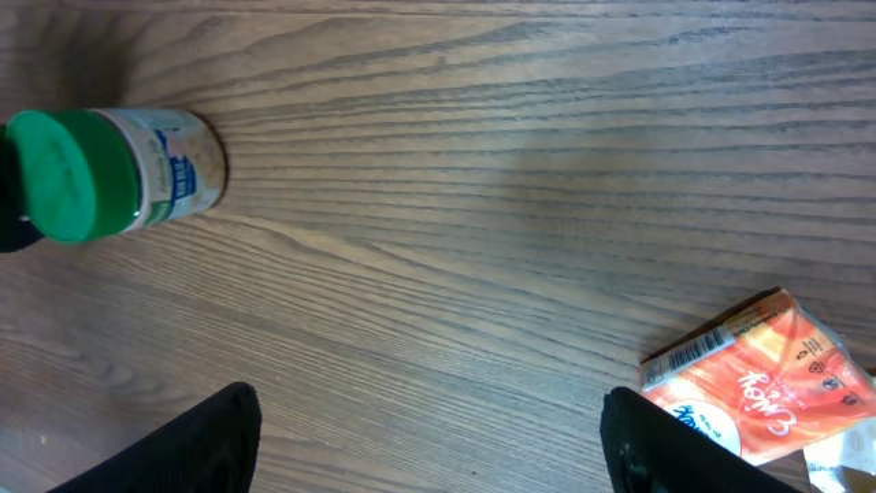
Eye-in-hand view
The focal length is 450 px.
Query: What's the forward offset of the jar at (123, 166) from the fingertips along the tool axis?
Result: Still 6.0 inches.
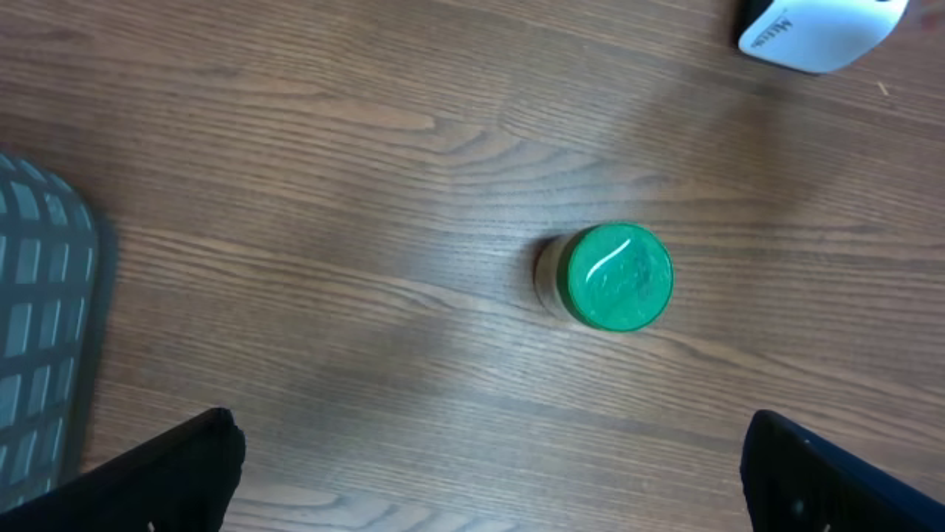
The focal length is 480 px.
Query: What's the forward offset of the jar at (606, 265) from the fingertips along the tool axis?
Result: Still 7.1 inches.
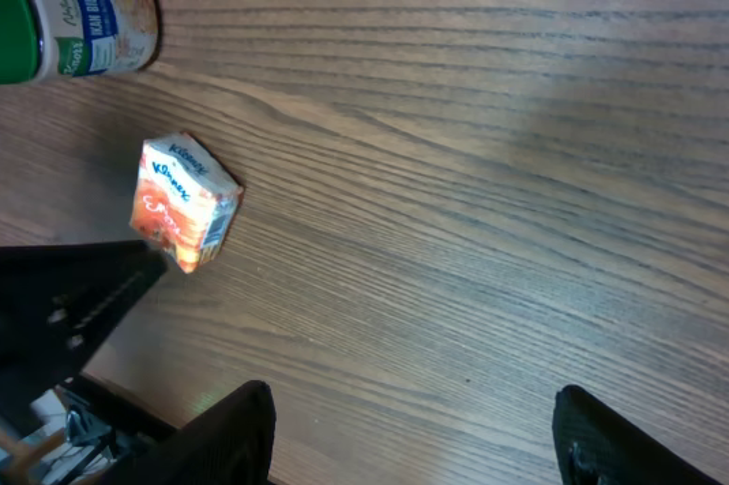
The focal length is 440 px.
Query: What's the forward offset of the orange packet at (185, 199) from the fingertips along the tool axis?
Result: Still 6.4 inches.
